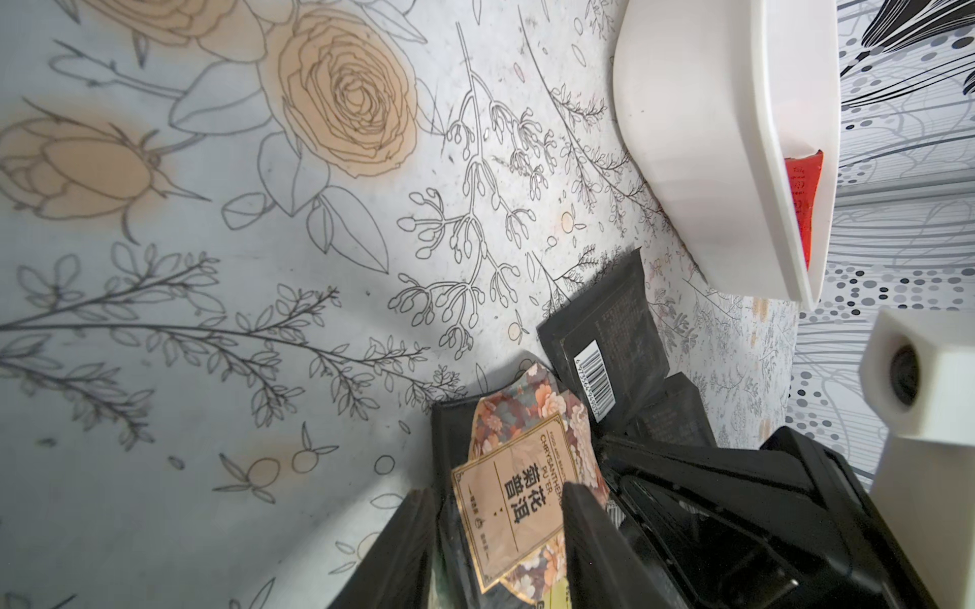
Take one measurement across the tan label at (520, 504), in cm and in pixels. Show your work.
Physical size ≈ 3.6 cm
Edges: (492, 452), (542, 543)
Apparent size = sqrt((542 - 492)^2 + (543 - 452)^2) = 104 px
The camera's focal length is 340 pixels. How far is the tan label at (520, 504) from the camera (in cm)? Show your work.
Depth = focal length * physical size / apparent size = 340 * 3.6 / 104 = 11.8 cm
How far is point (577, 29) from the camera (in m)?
0.15
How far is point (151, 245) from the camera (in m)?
0.07
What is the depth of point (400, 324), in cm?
10.5
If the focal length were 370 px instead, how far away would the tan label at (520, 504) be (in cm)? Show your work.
Depth = focal length * physical size / apparent size = 370 * 3.6 / 104 = 12.8 cm
